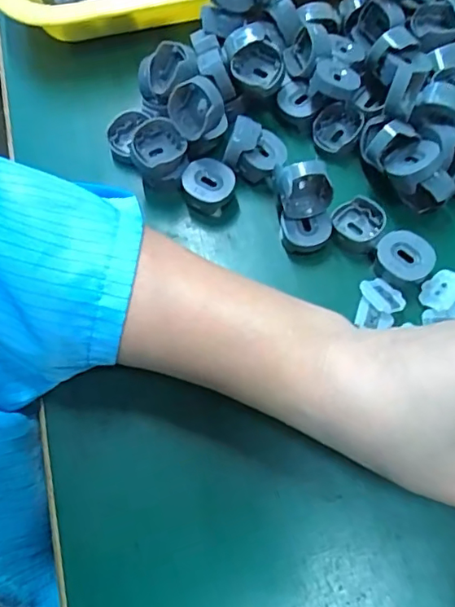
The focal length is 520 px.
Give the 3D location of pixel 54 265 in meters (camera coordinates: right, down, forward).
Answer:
(-0.067, -0.015, 0.205)

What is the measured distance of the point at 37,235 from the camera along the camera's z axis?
0.206 metres

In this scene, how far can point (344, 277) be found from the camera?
0.281 metres

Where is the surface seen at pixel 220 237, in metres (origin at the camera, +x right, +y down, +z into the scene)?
(-0.004, -0.036, 0.288)

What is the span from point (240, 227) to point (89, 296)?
0.110 m

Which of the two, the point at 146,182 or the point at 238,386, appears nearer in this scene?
the point at 238,386

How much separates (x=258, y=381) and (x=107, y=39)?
26.5 cm

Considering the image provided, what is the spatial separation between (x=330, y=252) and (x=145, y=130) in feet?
0.383

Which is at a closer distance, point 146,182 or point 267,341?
point 267,341

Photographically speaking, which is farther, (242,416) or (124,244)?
(242,416)

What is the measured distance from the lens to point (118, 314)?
210mm

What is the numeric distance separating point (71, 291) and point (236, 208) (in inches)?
4.72

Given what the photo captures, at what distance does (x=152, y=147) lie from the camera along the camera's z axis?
0.940ft

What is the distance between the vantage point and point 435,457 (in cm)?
16.9

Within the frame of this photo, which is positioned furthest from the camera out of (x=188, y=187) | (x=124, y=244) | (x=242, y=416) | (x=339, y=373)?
(x=188, y=187)

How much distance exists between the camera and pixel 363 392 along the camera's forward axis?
0.185m

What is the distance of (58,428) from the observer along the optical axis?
0.816 ft

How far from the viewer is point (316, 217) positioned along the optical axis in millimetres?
272

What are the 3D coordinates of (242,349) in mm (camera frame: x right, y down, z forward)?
(6, 18, 198)

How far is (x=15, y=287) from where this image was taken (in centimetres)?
20.2

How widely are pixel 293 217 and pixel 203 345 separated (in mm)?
101

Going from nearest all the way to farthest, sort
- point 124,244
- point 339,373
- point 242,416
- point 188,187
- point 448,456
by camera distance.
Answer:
point 448,456
point 339,373
point 124,244
point 242,416
point 188,187

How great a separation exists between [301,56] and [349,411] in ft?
0.726
